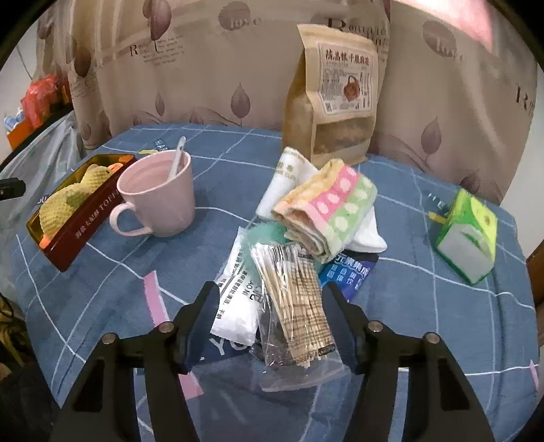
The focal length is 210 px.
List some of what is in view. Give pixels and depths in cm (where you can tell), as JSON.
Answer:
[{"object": "green carton", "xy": [470, 235]}, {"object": "tall kraft pouch", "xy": [335, 91], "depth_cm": 25.6}, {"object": "pink mug", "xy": [159, 197], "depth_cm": 19.4}, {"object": "folded dotted towel", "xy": [327, 211], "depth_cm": 18.2}, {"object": "tray", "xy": [84, 231]}, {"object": "white cloth", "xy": [293, 176], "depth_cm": 21.1}]

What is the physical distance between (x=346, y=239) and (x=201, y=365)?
0.541 ft

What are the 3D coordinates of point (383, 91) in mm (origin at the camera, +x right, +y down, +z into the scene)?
(217, -255, 311)

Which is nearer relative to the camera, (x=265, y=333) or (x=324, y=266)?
(x=265, y=333)

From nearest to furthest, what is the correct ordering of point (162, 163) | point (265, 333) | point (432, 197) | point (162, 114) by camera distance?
point (265, 333) → point (162, 163) → point (432, 197) → point (162, 114)

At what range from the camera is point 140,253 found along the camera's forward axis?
218mm

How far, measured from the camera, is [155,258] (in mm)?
213

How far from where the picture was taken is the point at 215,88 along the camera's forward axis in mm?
434

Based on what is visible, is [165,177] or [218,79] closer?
[165,177]

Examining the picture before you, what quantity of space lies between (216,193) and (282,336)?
0.223 m

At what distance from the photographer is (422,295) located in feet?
0.606

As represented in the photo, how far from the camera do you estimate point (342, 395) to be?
4.74 inches

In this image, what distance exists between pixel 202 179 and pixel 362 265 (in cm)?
26.4

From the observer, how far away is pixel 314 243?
0.557 ft

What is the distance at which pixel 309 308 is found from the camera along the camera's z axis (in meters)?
0.147

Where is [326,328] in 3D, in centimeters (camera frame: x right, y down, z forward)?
(4.3, 8.3, 14.4)

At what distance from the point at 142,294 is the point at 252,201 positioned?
183mm

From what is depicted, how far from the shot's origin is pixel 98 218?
24.6cm
